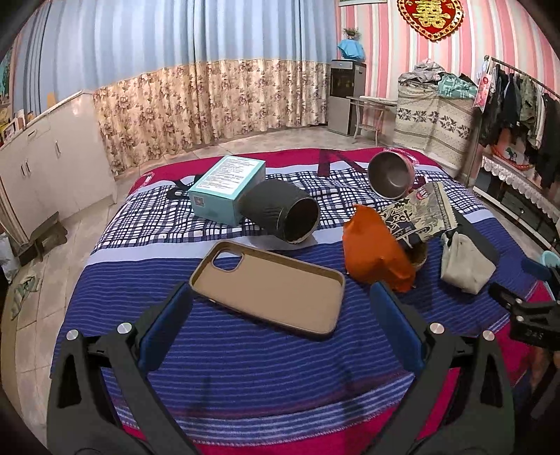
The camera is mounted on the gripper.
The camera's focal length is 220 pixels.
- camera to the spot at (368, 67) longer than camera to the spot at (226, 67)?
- Yes
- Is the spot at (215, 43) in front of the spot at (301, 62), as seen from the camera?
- Yes
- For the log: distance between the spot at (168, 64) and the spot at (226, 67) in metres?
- 0.63 m
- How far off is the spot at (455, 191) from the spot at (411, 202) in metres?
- 0.26 m
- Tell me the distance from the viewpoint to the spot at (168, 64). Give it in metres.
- 1.45 m
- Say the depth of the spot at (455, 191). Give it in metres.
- 0.34 m
